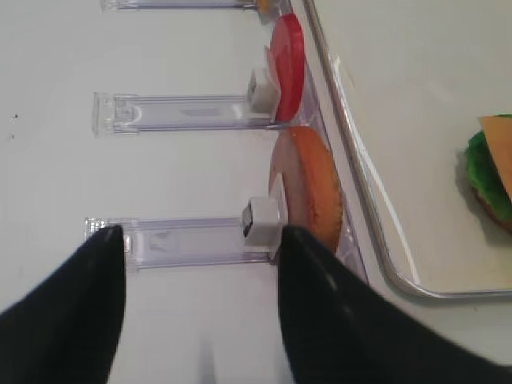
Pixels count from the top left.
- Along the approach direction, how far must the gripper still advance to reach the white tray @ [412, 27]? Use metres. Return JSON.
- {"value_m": 0.376}
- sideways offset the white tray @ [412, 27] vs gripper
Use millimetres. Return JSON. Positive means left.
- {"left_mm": -212}
